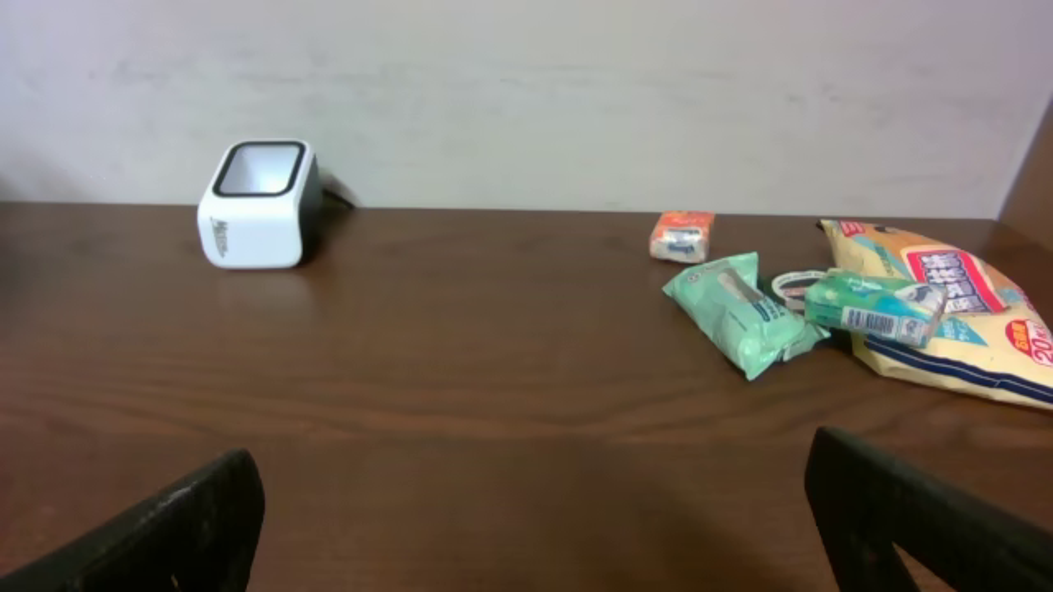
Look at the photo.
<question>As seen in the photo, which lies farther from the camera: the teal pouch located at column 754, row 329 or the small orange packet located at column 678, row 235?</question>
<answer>The small orange packet.</answer>
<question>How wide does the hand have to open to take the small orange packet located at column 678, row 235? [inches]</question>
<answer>~2.1 inches.</answer>
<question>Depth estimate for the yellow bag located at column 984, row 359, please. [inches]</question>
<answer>~13.5 inches.</answer>
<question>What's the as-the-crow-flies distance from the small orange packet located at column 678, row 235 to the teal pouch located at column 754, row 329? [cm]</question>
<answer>~15.9 centimetres.</answer>
